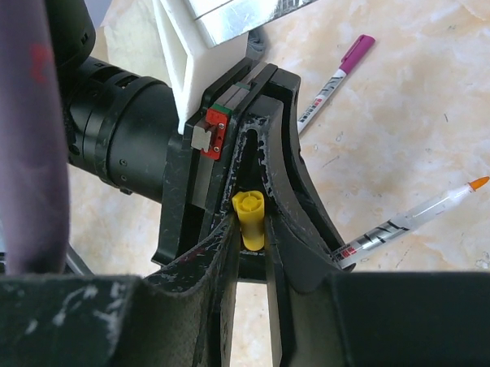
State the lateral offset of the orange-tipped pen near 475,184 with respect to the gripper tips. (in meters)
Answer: right by 0.093 m
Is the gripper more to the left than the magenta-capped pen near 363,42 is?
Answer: yes
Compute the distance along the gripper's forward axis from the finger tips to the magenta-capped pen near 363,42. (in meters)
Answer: about 0.212 m
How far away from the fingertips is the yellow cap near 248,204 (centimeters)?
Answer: about 2.3 cm
